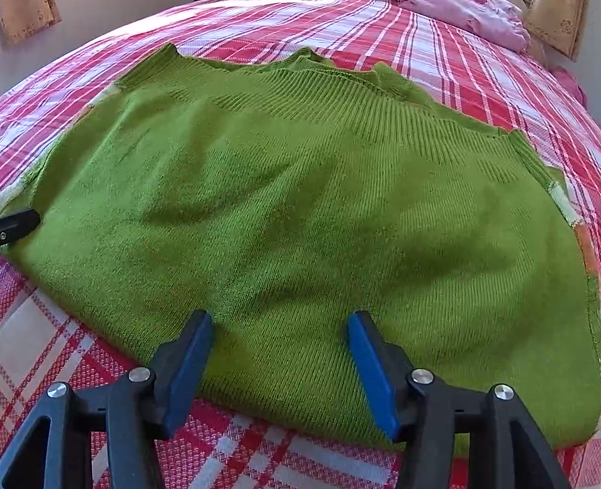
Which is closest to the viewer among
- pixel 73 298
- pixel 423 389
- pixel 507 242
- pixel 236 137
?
pixel 423 389

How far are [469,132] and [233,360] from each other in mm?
250

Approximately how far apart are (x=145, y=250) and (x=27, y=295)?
0.083 m

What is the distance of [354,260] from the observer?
0.128 meters

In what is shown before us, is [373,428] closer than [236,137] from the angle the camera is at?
Yes

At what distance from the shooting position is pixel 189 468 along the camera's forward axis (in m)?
0.079

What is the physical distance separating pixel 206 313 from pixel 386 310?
2.86 inches

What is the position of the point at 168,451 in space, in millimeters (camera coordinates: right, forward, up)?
(-47, 82, -77)

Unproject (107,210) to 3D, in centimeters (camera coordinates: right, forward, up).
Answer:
(-11.3, 14.7, 2.0)

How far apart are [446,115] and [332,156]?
16.5cm

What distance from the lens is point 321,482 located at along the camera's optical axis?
0.266 ft

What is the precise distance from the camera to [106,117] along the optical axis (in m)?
0.192

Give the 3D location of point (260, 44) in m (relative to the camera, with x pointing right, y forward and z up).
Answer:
(-0.052, 0.349, 0.283)

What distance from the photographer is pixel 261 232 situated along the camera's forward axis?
0.135m

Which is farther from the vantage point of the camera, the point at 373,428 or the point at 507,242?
the point at 507,242

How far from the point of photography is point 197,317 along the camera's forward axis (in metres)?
0.104

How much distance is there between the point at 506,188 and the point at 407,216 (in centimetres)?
9.6

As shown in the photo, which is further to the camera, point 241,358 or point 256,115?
point 256,115

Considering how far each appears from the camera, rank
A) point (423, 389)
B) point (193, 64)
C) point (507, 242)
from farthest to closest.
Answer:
point (193, 64) > point (507, 242) > point (423, 389)

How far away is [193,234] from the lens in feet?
0.443

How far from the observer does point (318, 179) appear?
0.483 ft

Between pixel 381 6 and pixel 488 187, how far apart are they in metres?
1.044

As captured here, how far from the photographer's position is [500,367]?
10.3cm
